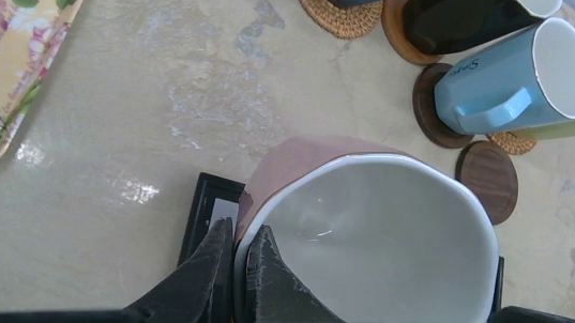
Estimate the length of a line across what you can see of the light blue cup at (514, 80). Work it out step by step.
Physical span ≈ 7.5 cm
Edge pixels: (507, 38), (522, 128)
Apparent span = √((522 - 507)² + (128 - 38)²) = 91 px
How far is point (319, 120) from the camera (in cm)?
36.4
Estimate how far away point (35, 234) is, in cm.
26.2
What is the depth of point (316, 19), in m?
0.372
